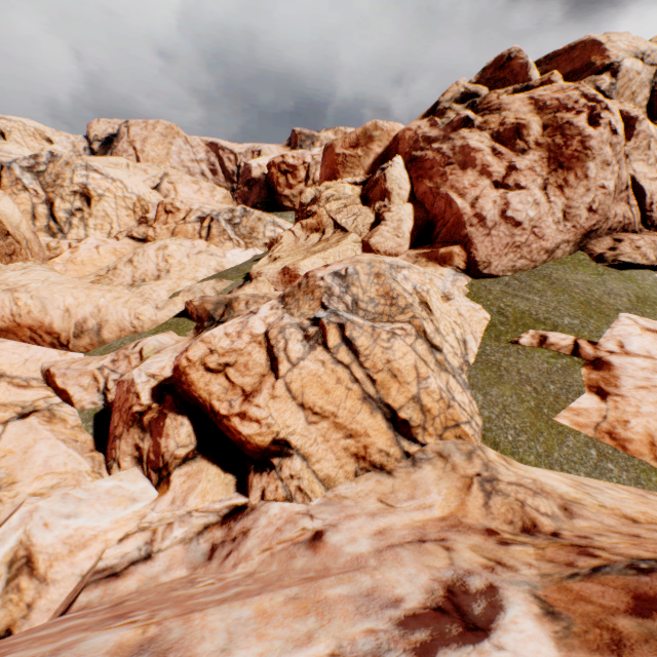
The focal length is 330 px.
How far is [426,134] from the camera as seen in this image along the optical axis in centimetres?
1334

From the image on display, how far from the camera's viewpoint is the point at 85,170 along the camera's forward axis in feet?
127

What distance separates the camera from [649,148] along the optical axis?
1137 cm

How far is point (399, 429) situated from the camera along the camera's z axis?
6.24 m

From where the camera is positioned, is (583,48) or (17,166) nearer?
(583,48)

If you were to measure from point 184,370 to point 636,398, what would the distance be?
878 cm

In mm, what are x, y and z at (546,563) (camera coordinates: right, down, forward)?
(2176, 2340, 3277)

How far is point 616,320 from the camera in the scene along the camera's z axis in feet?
26.2

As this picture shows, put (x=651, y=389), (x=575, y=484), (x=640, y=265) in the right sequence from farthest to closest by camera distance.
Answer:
1. (x=640, y=265)
2. (x=651, y=389)
3. (x=575, y=484)

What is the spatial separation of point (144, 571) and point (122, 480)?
79.6 inches

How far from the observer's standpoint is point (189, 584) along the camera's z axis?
3969mm

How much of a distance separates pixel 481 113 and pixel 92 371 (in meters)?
16.3

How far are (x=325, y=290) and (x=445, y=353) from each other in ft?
9.86

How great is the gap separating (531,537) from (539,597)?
158cm

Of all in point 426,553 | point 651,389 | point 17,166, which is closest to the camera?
point 426,553

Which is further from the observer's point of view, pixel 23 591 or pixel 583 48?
pixel 583 48

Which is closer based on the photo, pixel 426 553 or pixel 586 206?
pixel 426 553

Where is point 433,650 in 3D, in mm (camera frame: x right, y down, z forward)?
(673, 2059, 2102)

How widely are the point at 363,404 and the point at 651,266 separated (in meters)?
10.1

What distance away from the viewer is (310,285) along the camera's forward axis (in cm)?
697

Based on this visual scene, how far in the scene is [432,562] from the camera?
11.2 ft

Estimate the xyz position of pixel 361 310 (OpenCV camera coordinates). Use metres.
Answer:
(0.70, -0.38, 6.92)

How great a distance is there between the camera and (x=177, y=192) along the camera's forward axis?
58.3 m
